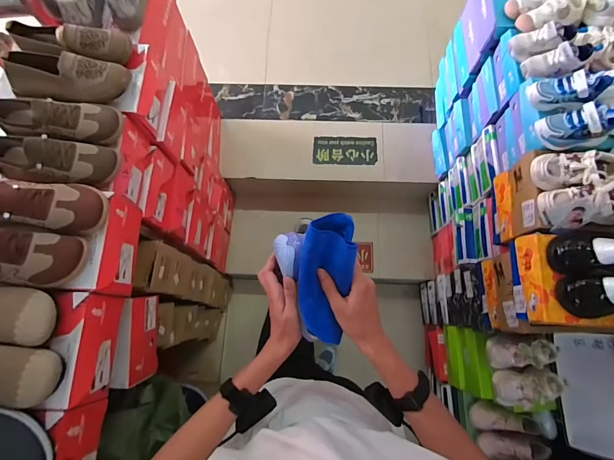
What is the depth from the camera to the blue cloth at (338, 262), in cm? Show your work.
Opposite edges: (339, 213), (318, 341)
Actual size parallel to the image plane ~ 20.2 cm
Apparent size = sqrt((339 - 318)**2 + (341 - 213)**2) = 130 px
Focal length ~ 330 px
Distance = focal length * actual size / apparent size = 330 * 20.2 / 130 = 51.3 cm
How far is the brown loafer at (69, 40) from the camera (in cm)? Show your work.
Opposite edges: (6, 30), (133, 48)
Actual size parallel to the image plane ~ 27.2 cm
Apparent size = sqrt((133 - 6)**2 + (48 - 30)**2) = 128 px
Distance = focal length * actual size / apparent size = 330 * 27.2 / 128 = 70.1 cm
